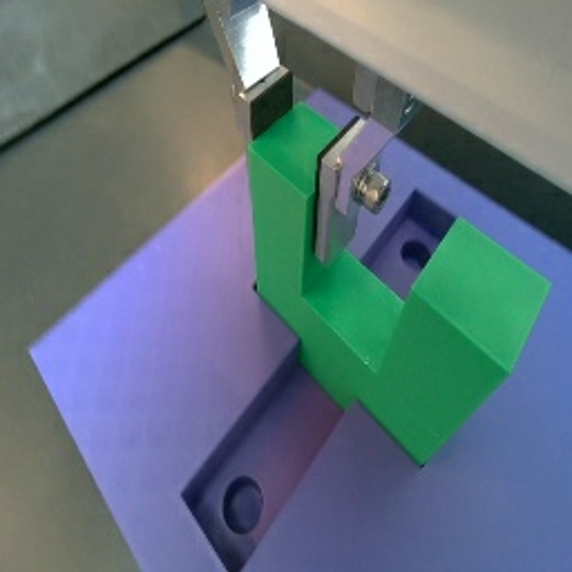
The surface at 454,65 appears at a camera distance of 6.4cm.
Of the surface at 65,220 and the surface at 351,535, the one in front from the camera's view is the surface at 351,535.
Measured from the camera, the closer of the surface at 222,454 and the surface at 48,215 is the surface at 222,454.
